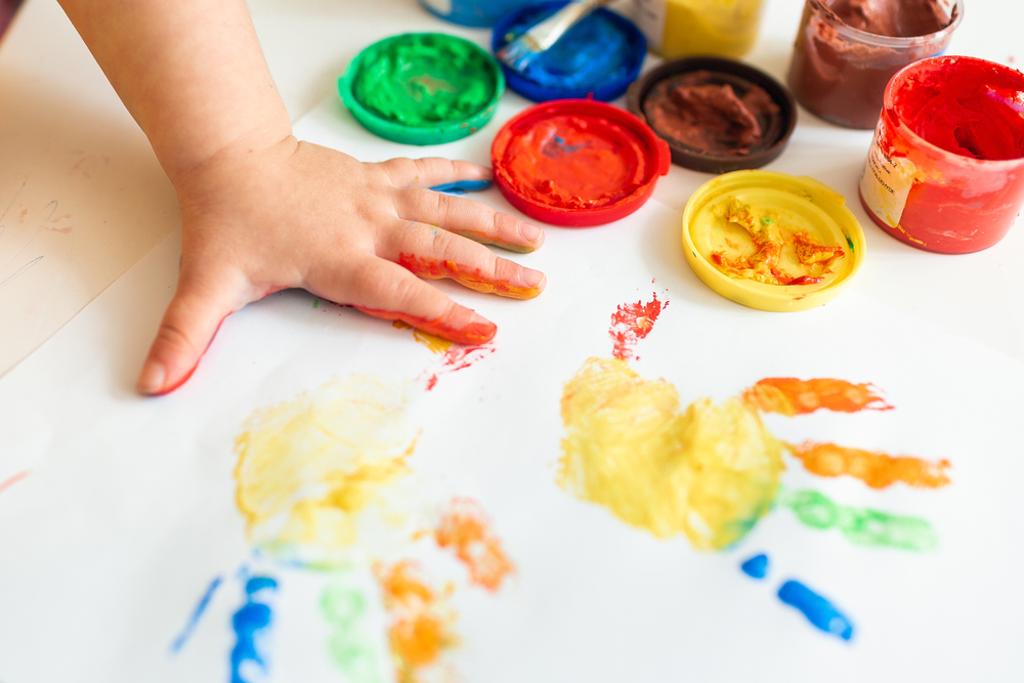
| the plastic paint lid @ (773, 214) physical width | 6 cm |
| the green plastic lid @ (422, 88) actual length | 6 cm |
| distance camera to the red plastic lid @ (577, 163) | 29 cm |
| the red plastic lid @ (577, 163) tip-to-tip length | 6 cm |
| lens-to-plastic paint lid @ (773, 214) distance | 28 cm |
